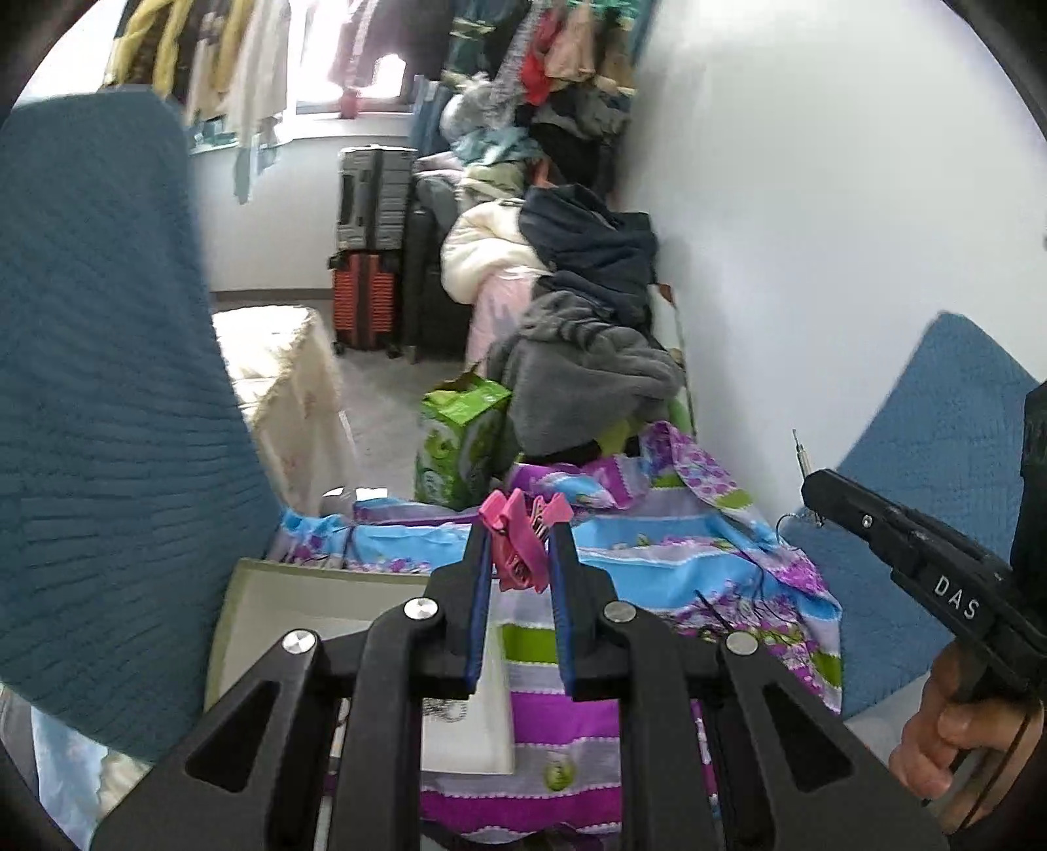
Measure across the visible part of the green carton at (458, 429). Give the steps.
Actual size ≈ 31.7 cm
Opposite edges: (441, 505), (472, 372)
Apparent size = √((472 - 441)² + (505 - 372)²) = 137 px
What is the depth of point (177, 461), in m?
0.233
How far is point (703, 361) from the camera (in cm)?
89.6
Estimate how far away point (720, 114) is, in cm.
70.1
